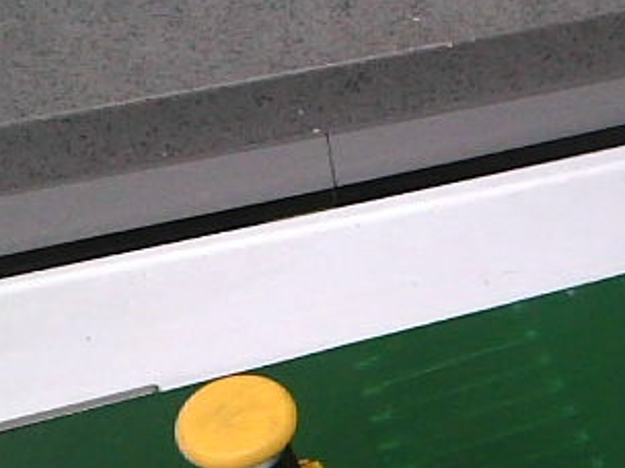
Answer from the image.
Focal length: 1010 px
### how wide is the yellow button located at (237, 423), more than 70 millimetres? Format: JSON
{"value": false}

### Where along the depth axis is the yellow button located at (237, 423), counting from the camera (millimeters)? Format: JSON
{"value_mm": 313}

